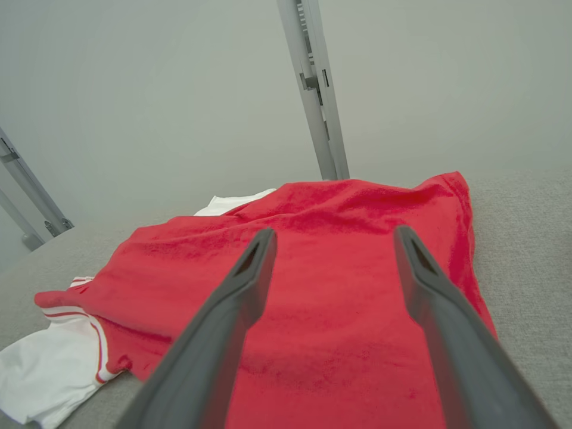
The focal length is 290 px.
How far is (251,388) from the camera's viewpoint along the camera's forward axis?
0.197 metres

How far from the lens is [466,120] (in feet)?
1.905

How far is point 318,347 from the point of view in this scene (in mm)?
199

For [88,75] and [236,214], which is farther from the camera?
[88,75]

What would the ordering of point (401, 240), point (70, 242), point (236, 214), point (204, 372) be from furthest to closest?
point (70, 242), point (236, 214), point (401, 240), point (204, 372)

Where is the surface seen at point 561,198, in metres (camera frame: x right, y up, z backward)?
(0.288, 0.017, -0.269)

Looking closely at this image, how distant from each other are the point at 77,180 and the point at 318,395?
1.125 meters

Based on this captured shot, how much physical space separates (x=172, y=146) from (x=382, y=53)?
597mm

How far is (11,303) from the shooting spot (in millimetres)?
415

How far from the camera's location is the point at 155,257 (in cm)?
32.4

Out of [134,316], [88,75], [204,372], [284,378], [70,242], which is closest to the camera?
[204,372]

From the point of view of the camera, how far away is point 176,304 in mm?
266

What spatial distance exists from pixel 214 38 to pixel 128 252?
21.42 inches

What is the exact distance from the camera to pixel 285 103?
0.697 metres

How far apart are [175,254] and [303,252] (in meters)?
0.135

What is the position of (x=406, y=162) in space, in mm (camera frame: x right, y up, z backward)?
(288, 125, -670)

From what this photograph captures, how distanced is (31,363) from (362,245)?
328 millimetres

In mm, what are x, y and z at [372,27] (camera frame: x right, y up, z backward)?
(168, 366, -551)

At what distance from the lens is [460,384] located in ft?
0.186

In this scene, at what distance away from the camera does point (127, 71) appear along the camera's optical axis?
77.2cm

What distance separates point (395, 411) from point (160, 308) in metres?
0.201

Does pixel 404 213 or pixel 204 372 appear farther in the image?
pixel 404 213

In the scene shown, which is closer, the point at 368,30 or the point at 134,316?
the point at 134,316
